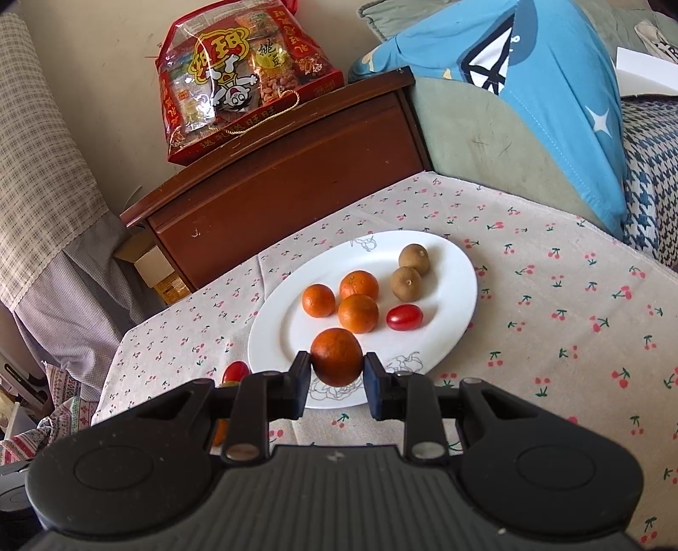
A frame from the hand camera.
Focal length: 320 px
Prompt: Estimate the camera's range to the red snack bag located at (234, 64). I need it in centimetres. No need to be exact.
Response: 48 centimetres

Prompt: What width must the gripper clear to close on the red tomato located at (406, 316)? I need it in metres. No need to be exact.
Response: 0.02 metres

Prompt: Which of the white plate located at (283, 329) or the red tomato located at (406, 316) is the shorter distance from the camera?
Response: the red tomato

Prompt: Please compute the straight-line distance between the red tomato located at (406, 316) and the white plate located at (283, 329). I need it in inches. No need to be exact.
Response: 5 inches

